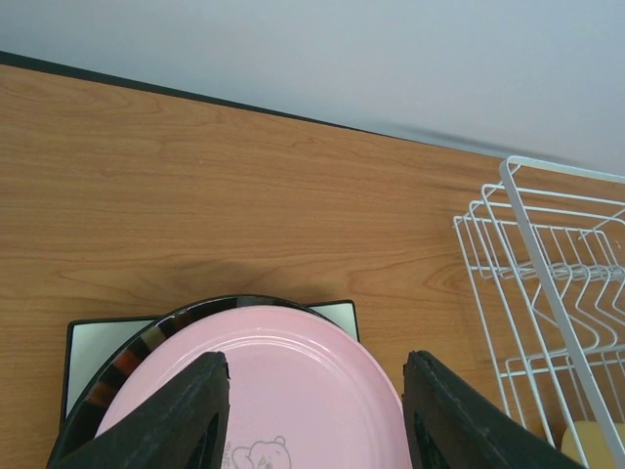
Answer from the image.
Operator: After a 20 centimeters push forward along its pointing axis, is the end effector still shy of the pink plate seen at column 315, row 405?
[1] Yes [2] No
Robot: [2]
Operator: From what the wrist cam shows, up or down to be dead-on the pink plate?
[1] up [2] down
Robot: [2]
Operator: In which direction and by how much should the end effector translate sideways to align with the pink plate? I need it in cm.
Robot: 0.2 centimeters to the right
